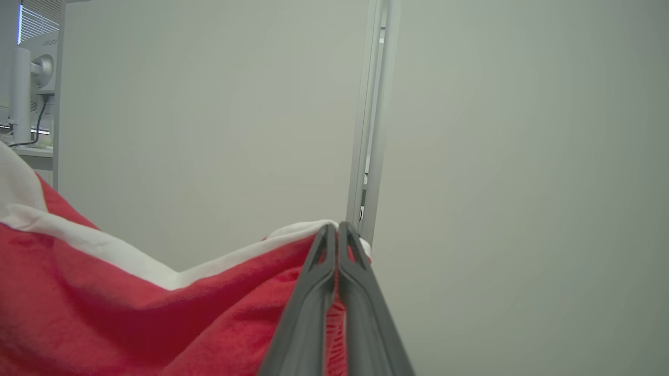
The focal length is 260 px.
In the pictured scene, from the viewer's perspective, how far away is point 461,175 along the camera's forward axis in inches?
23.76

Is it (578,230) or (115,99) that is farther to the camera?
(115,99)

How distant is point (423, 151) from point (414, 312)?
0.404m

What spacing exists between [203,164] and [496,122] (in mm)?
763

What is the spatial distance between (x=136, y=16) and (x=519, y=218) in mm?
1209

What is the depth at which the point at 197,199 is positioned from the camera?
2.454 ft

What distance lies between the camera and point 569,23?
0.521 meters

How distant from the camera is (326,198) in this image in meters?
0.679

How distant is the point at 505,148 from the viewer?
0.576m

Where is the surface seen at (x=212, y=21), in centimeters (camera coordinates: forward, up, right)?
(70.5, 53.1, -33.6)

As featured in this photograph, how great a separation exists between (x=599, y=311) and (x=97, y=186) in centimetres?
142.3

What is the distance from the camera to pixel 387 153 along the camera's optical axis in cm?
63.7

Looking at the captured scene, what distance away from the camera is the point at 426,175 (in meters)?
0.623

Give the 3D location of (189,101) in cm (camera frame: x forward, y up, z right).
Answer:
(73.3, 31.3, -41.2)

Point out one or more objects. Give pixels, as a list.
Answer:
- garment (130, 314)
- monitor (36, 68)

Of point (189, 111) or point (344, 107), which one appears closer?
point (344, 107)

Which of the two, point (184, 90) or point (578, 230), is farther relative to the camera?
point (184, 90)

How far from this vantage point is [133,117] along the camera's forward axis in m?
0.772
